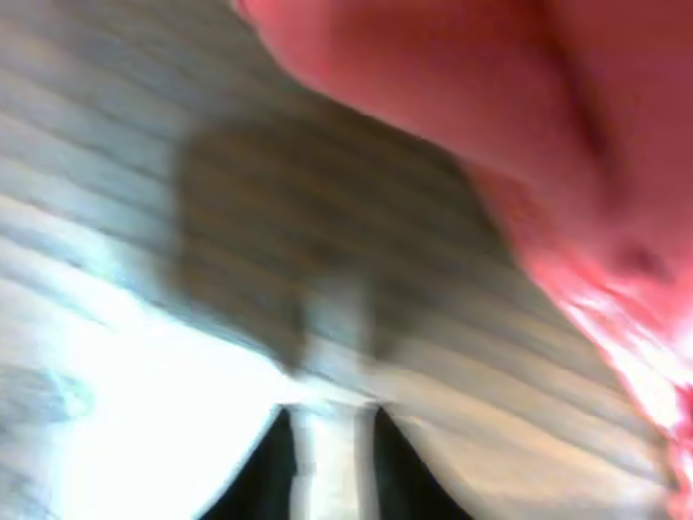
Is the red fabric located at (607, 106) to the gripper's left or to its right? Reply in plain English. Compared with the jaws, the red fabric is off to the right.
How far is the red fabric beyond where the jaws currently end, along the gripper axis? Reply in plain English. The approach depth from the fingertips to the red fabric is about 1.1 cm.
on the wrist cam picture how far up or down is the red fabric from where the fingers aim
Reply in plain English. From the hand camera's perspective, the red fabric is offset from the gripper centerline by 6.1 cm up.
